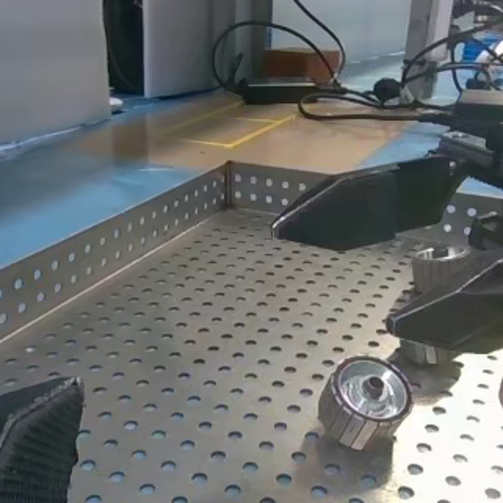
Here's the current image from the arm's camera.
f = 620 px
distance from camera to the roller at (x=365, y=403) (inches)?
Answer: I'd estimate 10.0 in.
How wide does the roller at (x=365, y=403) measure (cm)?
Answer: I'd put it at 3.4 cm.
